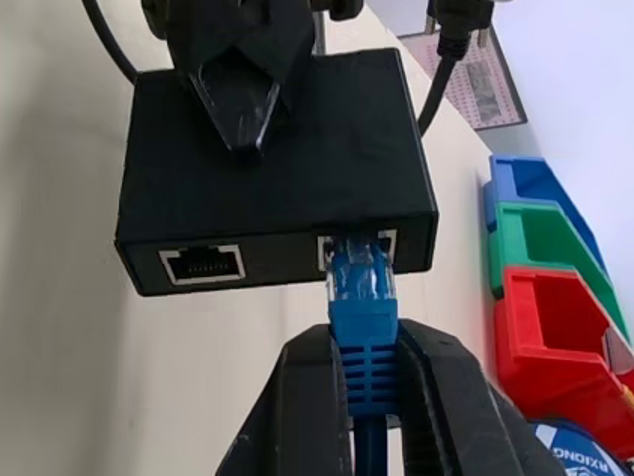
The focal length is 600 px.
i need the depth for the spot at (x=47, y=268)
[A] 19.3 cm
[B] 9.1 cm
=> [A]
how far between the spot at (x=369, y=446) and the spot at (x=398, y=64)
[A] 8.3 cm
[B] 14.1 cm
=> [A]
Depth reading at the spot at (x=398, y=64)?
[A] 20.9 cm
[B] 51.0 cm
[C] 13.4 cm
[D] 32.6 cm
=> [C]
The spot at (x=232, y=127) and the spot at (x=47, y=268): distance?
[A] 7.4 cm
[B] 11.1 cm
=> [B]
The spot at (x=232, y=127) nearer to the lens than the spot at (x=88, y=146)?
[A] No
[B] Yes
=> [B]
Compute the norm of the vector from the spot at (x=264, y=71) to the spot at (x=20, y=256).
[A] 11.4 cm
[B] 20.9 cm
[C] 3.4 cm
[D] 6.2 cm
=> [A]
